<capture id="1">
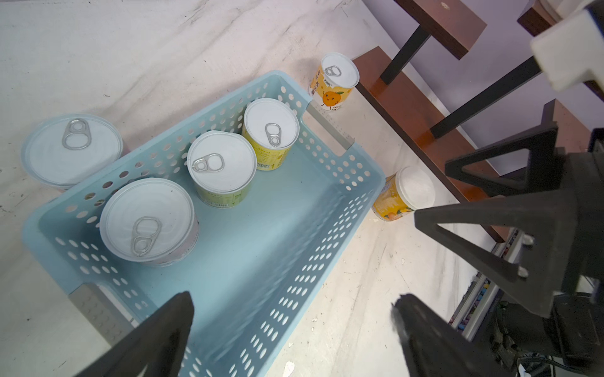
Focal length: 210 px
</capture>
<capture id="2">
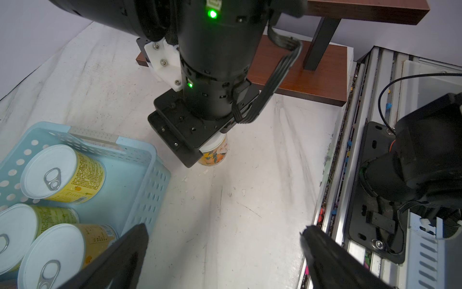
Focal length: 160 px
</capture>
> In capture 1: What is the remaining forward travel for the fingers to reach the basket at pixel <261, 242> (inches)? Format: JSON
{"result_in": 6.3}
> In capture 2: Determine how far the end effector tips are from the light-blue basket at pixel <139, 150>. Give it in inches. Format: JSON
{"result_in": 7.1}
